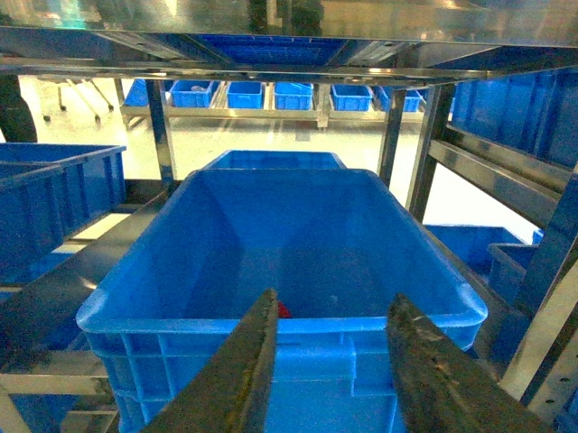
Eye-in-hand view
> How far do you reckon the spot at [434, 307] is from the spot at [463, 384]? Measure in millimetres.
317
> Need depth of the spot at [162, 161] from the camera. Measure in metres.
1.073
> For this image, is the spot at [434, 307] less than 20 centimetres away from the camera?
No.
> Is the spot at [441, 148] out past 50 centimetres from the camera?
Yes.
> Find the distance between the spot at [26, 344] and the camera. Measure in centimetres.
47.5
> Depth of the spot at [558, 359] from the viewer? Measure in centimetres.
45.0
